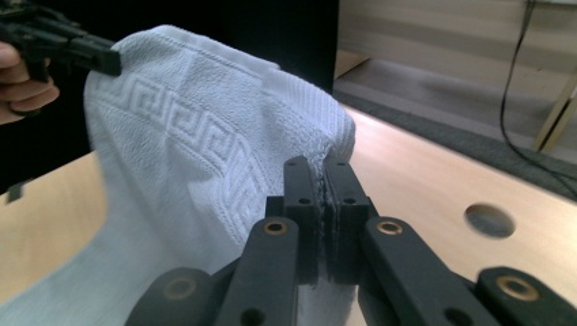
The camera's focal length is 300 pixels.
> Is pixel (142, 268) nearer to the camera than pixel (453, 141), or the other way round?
Pixel (142, 268) is closer.
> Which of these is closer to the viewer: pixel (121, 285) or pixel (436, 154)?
That would be pixel (121, 285).
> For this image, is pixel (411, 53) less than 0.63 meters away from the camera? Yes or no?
No
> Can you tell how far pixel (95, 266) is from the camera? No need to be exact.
Around 0.35 meters.
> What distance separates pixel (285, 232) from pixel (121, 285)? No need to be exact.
It comes to 0.34 meters.
